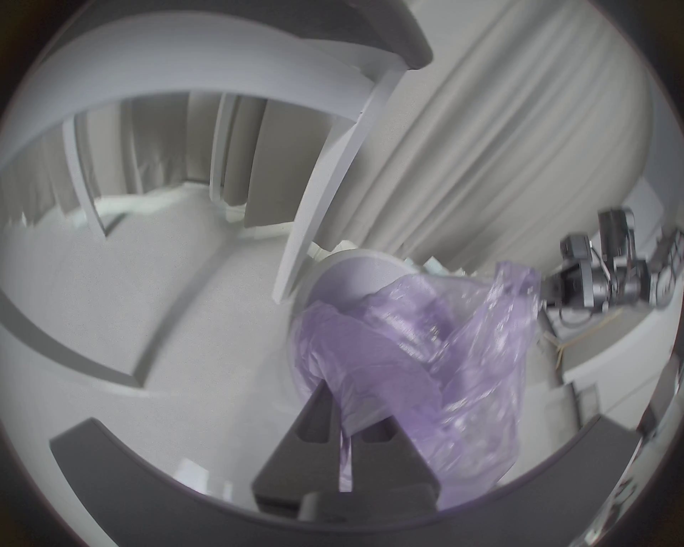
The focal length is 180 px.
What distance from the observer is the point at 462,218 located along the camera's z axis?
558 mm

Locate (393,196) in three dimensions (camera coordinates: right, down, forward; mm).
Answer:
(131, -193, 428)

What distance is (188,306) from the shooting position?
295 mm

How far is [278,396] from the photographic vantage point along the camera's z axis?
11.24 inches

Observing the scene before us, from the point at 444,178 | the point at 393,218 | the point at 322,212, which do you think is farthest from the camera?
the point at 393,218

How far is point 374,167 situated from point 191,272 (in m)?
0.445

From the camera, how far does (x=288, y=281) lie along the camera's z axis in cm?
31.4

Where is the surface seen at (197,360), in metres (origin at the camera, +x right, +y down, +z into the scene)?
(-0.254, 0.151, 0.256)

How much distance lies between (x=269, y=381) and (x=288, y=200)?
0.410 m

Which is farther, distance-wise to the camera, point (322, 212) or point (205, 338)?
point (205, 338)

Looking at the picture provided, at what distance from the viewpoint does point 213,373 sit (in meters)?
0.258

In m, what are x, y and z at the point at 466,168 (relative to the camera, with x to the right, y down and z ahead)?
(0.287, -0.243, 0.335)

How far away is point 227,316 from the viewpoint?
322 mm

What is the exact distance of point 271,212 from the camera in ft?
1.440

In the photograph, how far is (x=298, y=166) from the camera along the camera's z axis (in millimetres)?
369

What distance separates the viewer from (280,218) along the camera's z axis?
477mm

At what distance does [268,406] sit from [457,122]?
2.125 ft

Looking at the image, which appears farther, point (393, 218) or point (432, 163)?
point (393, 218)

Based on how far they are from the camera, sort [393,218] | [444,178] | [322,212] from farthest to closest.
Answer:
[393,218] > [444,178] > [322,212]

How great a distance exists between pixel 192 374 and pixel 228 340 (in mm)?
90

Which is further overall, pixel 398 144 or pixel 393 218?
pixel 393 218

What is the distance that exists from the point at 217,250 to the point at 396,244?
490 millimetres

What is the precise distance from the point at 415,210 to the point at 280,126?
364mm
